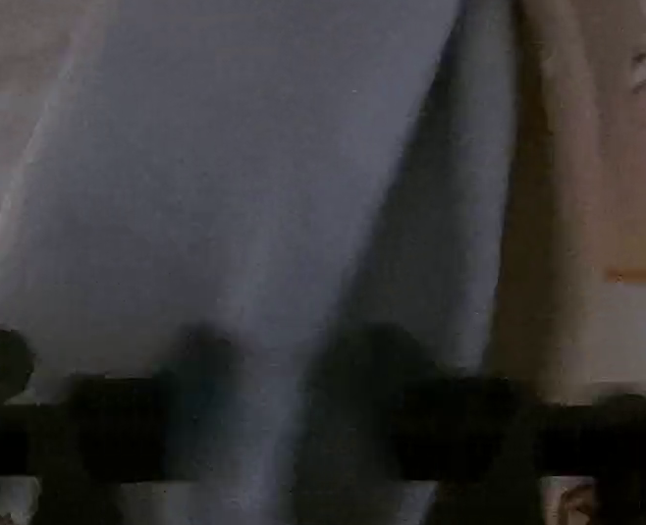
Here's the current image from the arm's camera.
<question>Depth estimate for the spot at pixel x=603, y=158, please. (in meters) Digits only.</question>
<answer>0.191</answer>
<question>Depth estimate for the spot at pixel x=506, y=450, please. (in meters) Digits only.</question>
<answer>0.078</answer>
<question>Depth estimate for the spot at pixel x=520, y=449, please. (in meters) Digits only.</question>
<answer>0.078</answer>
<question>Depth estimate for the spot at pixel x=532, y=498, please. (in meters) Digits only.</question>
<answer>0.069</answer>
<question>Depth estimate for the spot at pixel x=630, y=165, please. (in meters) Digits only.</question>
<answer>0.186</answer>
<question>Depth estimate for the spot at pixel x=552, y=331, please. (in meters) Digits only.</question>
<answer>0.177</answer>
